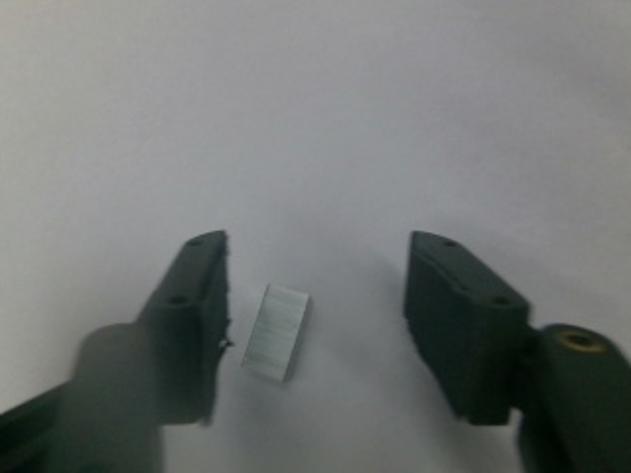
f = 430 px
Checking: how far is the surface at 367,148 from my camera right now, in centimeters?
14 centimeters
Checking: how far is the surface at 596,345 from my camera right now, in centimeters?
7 centimeters
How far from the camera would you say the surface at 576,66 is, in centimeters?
14 centimeters
